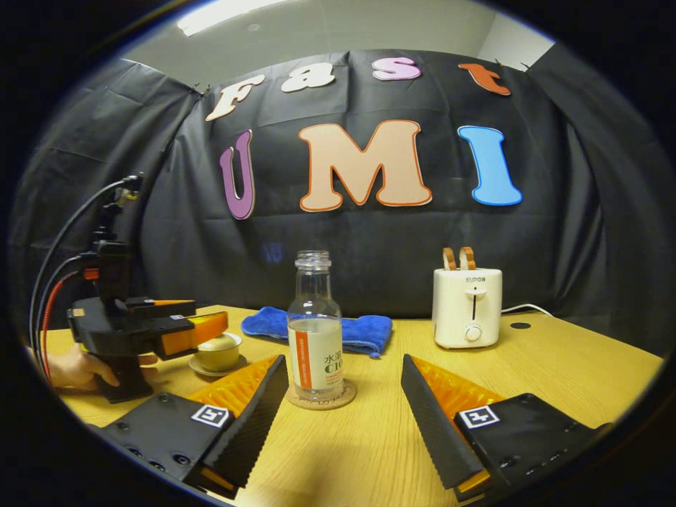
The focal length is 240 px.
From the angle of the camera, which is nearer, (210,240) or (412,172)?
(412,172)

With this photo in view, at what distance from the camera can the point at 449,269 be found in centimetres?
44.4

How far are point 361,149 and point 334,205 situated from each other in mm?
210

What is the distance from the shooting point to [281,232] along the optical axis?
690 mm

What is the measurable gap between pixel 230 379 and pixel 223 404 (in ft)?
0.091

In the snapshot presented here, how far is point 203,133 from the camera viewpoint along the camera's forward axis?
80.8cm

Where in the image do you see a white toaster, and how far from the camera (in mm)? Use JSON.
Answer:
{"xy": [467, 306], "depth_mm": 350}

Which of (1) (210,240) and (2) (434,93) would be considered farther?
(1) (210,240)

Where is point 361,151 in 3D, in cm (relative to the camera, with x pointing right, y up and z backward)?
(6.6, 33.8, -60.7)

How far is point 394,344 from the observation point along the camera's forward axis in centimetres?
43.8

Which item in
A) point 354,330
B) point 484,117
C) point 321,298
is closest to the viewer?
point 321,298

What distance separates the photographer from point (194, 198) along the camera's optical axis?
31.80 inches

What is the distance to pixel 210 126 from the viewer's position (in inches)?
31.37

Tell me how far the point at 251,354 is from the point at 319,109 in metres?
0.833

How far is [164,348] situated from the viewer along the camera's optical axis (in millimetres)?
193

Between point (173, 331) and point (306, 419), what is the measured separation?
0.197m

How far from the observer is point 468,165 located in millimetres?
536

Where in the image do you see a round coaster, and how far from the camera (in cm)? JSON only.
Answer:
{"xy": [321, 398], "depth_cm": 23.4}

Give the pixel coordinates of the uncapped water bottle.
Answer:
(314,327)

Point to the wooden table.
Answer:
(557, 369)

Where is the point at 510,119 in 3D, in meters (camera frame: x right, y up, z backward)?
(0.571, 0.529, -0.480)
